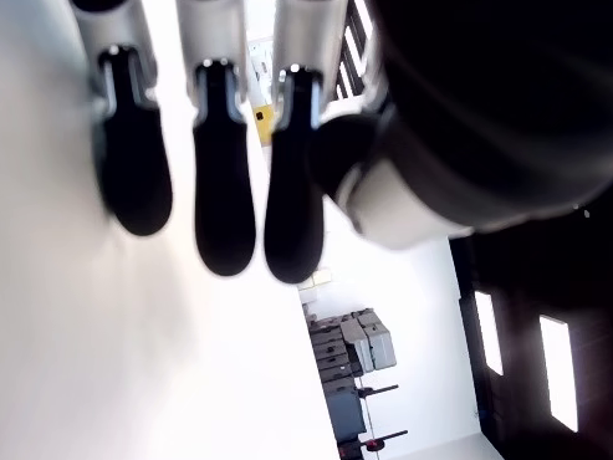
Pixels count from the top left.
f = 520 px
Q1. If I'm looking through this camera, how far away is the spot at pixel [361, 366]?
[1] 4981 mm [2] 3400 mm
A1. 2

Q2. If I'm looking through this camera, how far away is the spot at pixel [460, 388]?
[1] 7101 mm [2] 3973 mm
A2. 2

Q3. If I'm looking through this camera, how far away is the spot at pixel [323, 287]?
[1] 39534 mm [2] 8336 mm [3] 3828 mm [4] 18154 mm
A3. 3

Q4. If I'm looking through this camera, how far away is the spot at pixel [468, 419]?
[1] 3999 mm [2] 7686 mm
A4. 1

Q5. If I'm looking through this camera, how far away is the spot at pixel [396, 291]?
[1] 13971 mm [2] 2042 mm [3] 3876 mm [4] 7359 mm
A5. 3

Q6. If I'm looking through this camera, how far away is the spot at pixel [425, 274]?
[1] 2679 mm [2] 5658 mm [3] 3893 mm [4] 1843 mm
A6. 3

